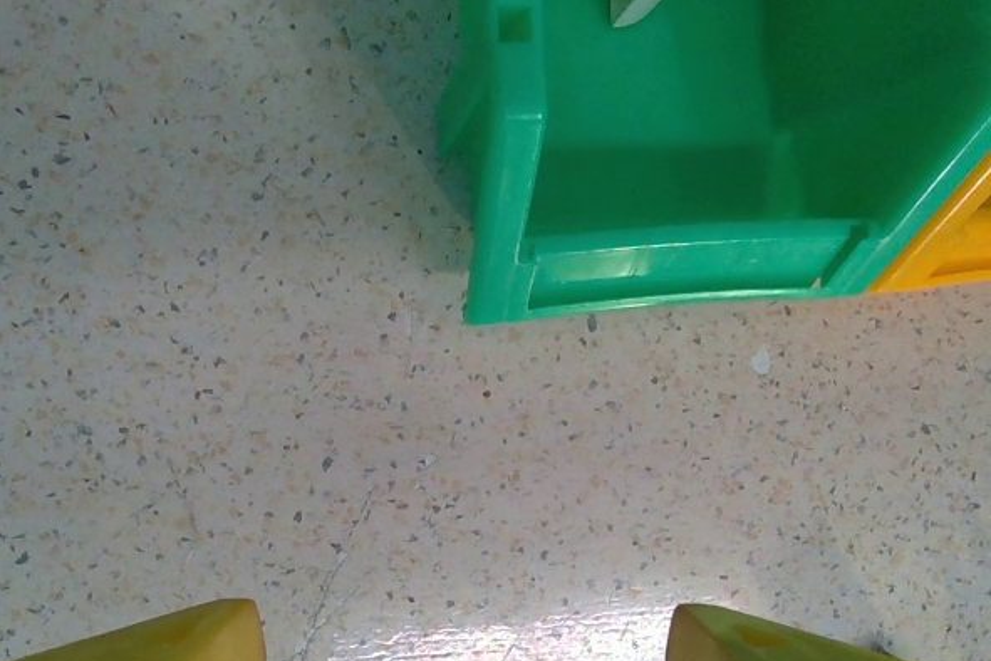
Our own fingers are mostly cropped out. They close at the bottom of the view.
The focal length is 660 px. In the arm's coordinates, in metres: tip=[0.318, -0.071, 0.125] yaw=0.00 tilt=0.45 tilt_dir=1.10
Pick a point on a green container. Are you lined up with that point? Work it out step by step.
Green container: at (725, 146)
Going straight down, the gripper lands at: (389, 480)
Offset right in the image ≈ 0.110 m
Offset up in the image ≈ 0.106 m
Image right, in the arm's axes = (cos(yaw), sin(yaw)) = (cos(0.00), sin(0.00)) = (1.000, 0.000)
Image up, in the arm's axes = (-sin(yaw), cos(yaw)) = (0.000, 1.000)
Move = offset right × image right + offset up × image up = 0.110 × (1.000, 0.000) + 0.106 × (0.000, 1.000) = (0.110, 0.106) m
Goal = tip + move = (0.318, -0.071) + (0.110, 0.106) = (0.428, 0.035) m
Length of the move = √(0.110² + 0.106²) = 0.153 m
Lined up (within 0.02 m)? 0.153 ≥ 0.02, so no
